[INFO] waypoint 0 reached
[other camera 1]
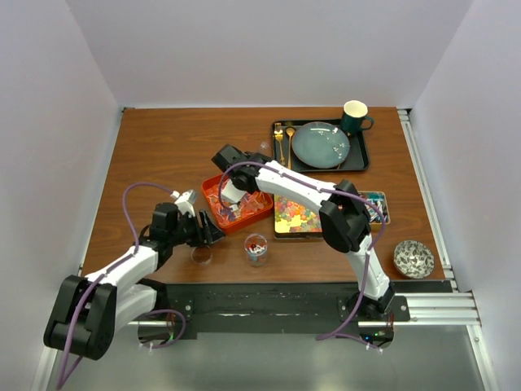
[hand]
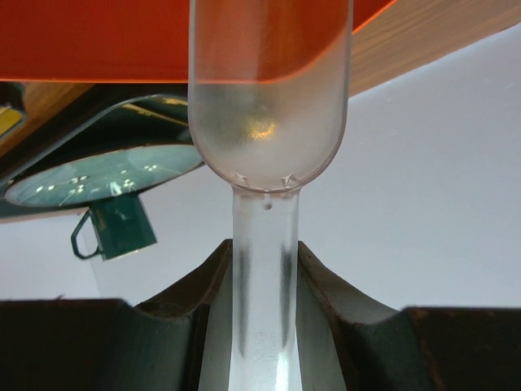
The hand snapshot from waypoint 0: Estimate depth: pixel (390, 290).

~464 millimetres.

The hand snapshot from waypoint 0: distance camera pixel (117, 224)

~466 millimetres.

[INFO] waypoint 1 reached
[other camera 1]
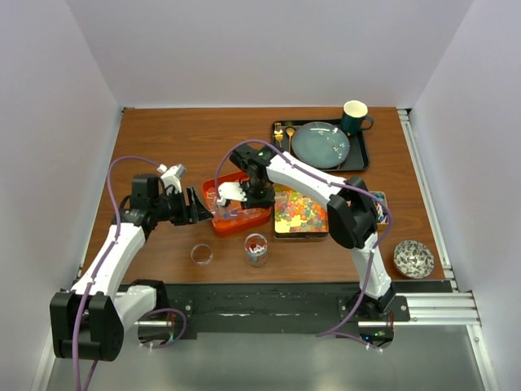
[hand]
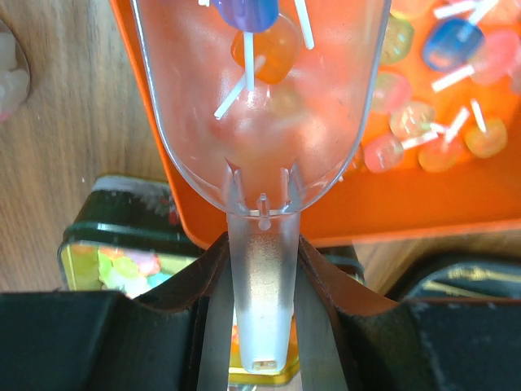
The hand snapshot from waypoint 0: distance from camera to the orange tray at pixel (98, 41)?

~106 millimetres.

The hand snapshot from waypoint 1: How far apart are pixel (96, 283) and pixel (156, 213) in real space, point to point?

~99 millimetres.

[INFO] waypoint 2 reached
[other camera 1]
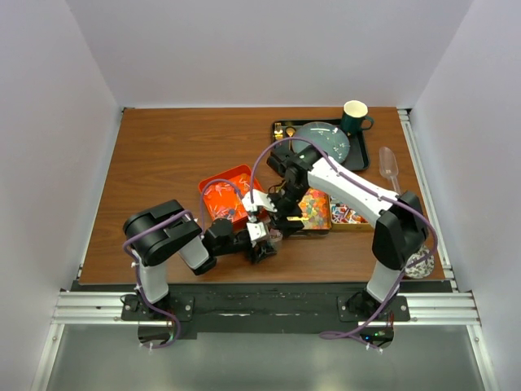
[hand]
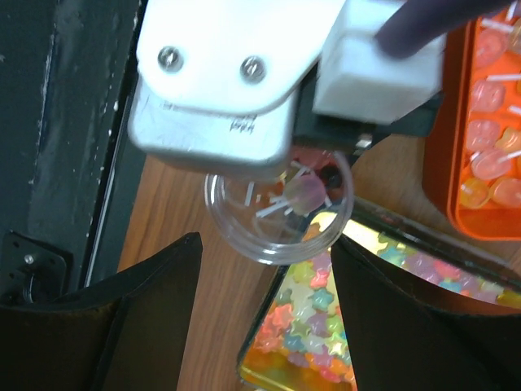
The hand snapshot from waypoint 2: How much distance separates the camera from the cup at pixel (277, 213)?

~185 millimetres.

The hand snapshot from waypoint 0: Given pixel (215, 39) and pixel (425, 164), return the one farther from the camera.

Pixel (425, 164).

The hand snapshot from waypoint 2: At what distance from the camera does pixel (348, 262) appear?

~120 millimetres.

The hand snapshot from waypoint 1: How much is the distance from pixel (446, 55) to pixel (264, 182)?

~115 millimetres.

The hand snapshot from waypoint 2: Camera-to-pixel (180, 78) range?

~70 millimetres.

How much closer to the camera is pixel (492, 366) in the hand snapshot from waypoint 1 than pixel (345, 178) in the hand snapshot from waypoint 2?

102 millimetres.

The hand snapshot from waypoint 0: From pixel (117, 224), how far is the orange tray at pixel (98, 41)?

~405 millimetres.

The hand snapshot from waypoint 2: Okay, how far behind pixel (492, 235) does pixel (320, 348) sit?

~96 millimetres.

